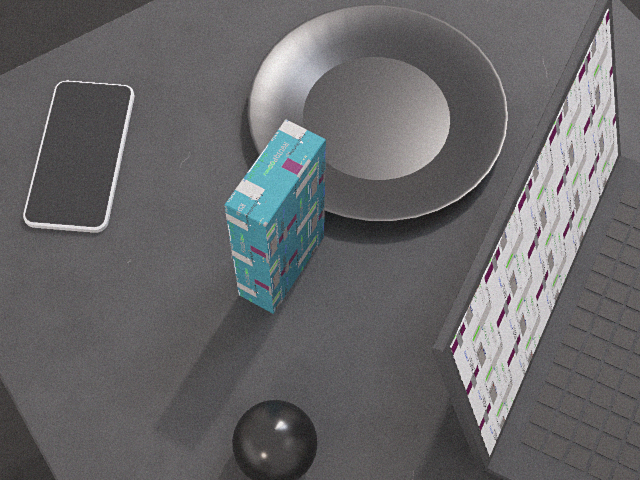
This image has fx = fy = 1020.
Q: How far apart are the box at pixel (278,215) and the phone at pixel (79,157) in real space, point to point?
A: ~277 mm
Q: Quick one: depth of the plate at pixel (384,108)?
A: ~979 mm
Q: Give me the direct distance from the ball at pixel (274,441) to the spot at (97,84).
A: ~412 mm
